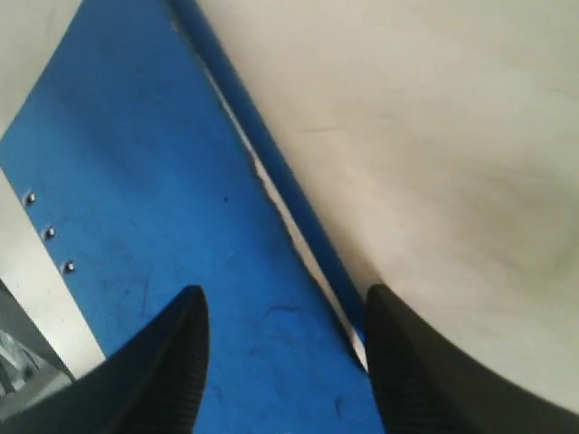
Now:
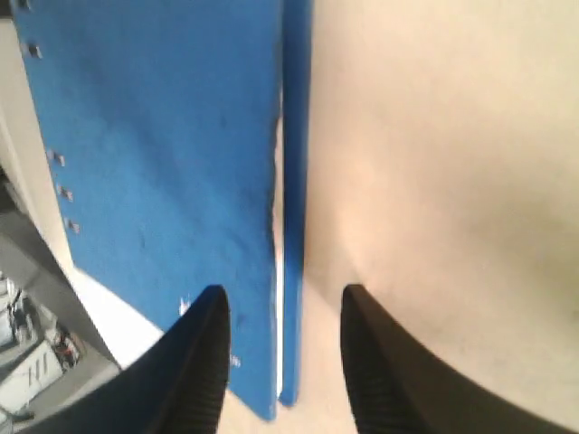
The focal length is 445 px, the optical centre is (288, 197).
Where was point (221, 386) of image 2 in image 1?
on the gripper
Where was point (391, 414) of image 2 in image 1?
on the gripper
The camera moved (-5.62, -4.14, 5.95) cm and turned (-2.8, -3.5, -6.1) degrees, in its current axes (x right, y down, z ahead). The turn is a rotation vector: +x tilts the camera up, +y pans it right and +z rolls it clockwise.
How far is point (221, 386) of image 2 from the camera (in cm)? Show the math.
In image 1: it moves with the camera, so can't triangulate
Depth ≈ 10.7 cm
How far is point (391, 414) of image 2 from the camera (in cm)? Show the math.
In image 1: it moves with the camera, so can't triangulate
Depth ≈ 7.4 cm
